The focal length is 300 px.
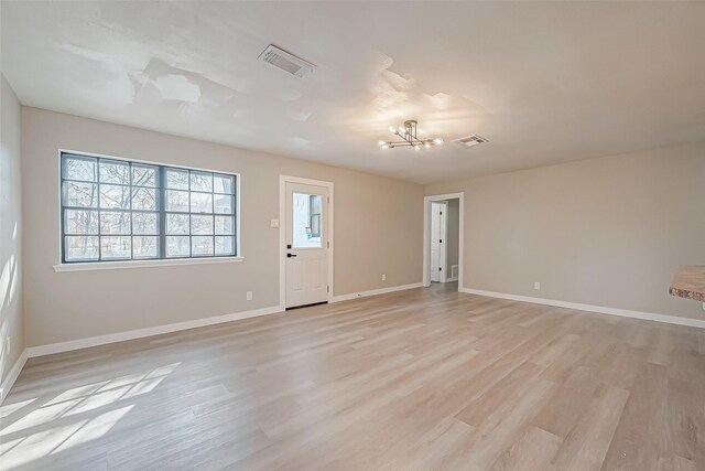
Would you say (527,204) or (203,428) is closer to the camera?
(203,428)

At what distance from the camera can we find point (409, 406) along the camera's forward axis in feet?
7.00

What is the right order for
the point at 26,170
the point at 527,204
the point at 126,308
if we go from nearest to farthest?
the point at 26,170 → the point at 126,308 → the point at 527,204

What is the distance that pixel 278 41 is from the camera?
195cm

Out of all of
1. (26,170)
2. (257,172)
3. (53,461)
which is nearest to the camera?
(53,461)

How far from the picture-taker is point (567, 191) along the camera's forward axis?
16.7 ft

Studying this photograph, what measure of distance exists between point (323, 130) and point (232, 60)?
4.94 ft

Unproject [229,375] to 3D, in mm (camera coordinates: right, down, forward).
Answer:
(-1076, 1225, 2594)

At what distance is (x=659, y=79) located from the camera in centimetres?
241

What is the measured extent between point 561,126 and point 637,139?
4.63ft

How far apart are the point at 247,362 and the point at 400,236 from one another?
180 inches

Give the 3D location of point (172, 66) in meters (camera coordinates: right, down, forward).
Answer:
(-1.37, -1.28, 2.26)

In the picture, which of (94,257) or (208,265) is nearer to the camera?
(94,257)

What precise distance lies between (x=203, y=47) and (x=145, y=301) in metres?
3.01

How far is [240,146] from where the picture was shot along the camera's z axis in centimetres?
423

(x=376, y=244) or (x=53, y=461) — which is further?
(x=376, y=244)

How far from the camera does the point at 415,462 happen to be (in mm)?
1605

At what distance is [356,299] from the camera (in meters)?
5.73

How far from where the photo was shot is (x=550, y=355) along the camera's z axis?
120 inches

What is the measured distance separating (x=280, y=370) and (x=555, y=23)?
10.7 feet

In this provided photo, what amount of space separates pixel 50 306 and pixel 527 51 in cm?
490

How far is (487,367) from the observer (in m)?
2.76

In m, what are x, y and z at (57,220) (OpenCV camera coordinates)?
(-3.09, -0.16, 3.11)
